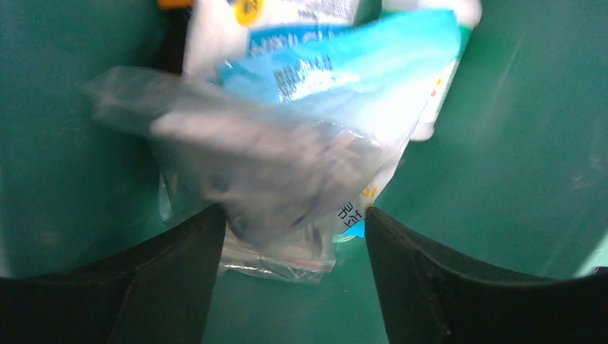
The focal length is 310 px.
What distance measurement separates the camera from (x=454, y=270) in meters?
0.071

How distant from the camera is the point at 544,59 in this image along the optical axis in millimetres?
115

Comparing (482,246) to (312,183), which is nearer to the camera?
(312,183)

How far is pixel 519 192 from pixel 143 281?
0.134m

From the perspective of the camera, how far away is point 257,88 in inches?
3.97

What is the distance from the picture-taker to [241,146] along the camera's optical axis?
10.1 cm

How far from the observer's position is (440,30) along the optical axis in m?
0.108

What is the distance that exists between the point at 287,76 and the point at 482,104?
95 mm

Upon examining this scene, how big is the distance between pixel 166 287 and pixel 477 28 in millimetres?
167

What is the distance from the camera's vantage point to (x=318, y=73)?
101 millimetres

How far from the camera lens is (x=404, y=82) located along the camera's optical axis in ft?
0.354

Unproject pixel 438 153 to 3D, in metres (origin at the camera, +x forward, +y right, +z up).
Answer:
(0.165, 0.075, 0.012)

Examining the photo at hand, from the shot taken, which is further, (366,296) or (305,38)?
(366,296)

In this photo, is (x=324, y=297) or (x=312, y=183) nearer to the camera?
(x=312, y=183)

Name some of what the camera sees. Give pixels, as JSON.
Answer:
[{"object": "clear zip bag", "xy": [272, 158]}]

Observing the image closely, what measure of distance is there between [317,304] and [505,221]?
0.105 m

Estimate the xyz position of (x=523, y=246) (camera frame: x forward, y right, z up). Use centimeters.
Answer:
(11.6, 8.6, -2.7)

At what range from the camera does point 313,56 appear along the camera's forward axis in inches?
3.94
